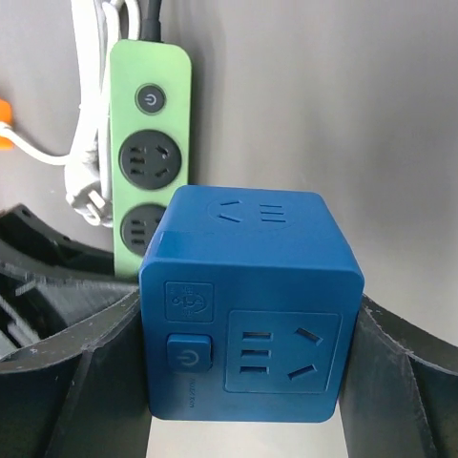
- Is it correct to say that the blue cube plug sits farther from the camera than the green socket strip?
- No.
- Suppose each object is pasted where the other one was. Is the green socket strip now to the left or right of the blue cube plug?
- Right.
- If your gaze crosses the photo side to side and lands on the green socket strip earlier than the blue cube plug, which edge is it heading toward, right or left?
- Right.
